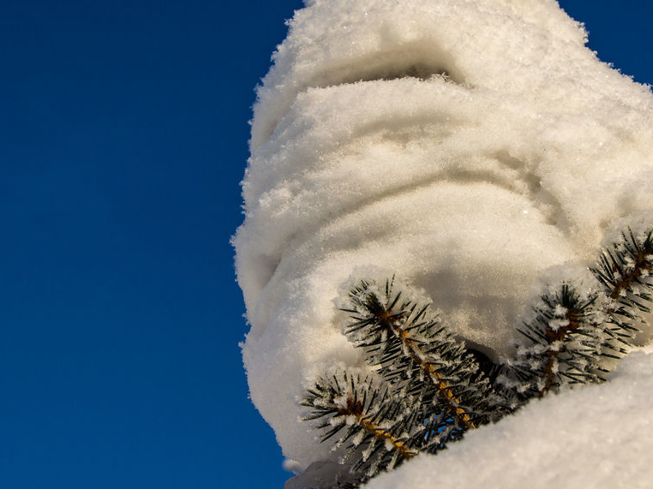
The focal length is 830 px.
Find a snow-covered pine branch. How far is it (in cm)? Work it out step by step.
Position in the image: (416, 353)
Edges: (354, 285), (483, 422)
Apparent span = √((483 - 354)² + (422 - 285)²) = 188 px
Actual span ≈ 11.0 cm
Depth = focal length · actual span / apparent span = 830 · 11.0 / 188 = 48.6 cm
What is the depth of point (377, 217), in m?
0.580
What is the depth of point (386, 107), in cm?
59.5
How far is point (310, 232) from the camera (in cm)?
60.8
